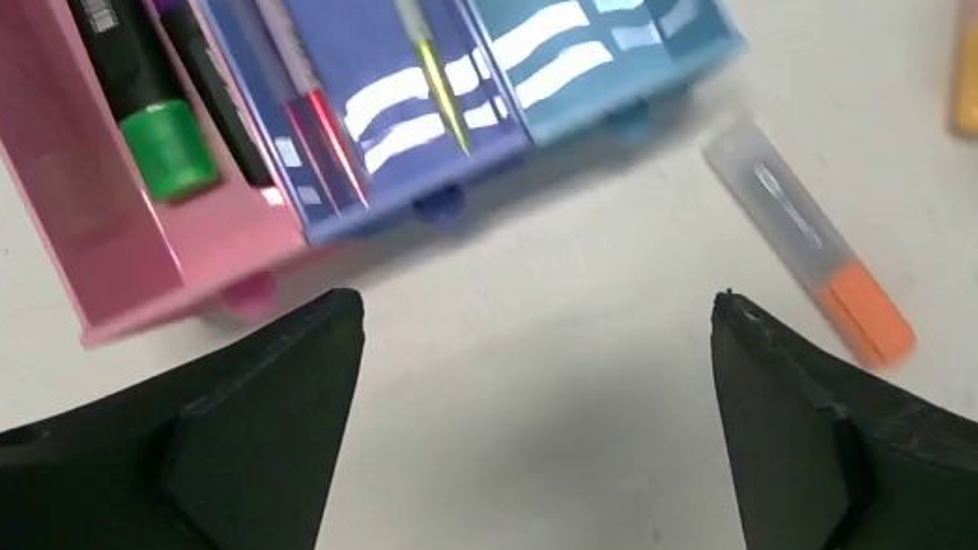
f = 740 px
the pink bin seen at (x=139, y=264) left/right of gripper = left
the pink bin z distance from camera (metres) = 0.260
